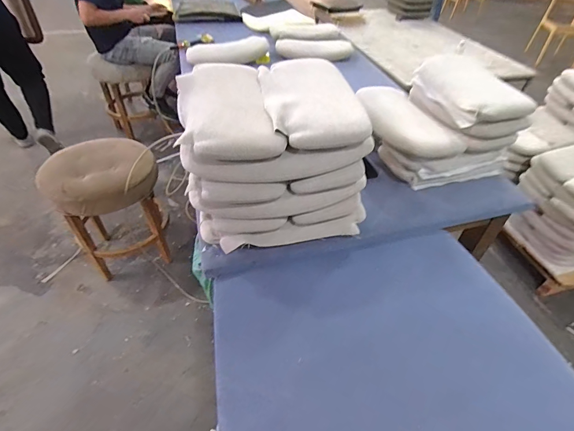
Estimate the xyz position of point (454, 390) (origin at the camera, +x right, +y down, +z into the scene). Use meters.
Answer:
(0.359, 0.375, 0.687)

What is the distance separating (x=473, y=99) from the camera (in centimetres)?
100.2

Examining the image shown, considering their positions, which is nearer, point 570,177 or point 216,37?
point 570,177

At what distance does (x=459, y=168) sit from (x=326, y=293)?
0.63 metres

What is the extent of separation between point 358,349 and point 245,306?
0.29 metres

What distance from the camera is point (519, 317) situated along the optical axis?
76.9 cm

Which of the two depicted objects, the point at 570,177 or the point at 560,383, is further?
the point at 570,177

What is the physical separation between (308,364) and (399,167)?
0.69 metres

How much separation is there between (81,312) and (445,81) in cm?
190.3

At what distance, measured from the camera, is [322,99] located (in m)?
0.78

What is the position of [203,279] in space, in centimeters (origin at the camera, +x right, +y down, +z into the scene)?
(-31.1, 23.8, 125.7)

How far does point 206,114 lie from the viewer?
0.73 metres

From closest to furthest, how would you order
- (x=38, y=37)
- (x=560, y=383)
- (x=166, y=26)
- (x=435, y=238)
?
(x=560, y=383) → (x=435, y=238) → (x=38, y=37) → (x=166, y=26)

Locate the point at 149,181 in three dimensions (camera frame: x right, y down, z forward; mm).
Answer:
(-618, -155, 1529)

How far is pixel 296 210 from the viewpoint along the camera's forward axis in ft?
2.73

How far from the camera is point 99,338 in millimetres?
1576

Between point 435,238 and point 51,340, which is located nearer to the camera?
point 435,238

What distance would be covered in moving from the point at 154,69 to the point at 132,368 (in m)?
1.72

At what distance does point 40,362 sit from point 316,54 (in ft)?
6.64

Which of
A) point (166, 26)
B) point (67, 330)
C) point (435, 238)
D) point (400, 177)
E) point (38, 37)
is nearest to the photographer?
point (435, 238)

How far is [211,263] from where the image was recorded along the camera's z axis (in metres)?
0.87

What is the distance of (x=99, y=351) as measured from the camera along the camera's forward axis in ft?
5.02

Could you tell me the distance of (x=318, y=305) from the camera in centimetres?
83.0
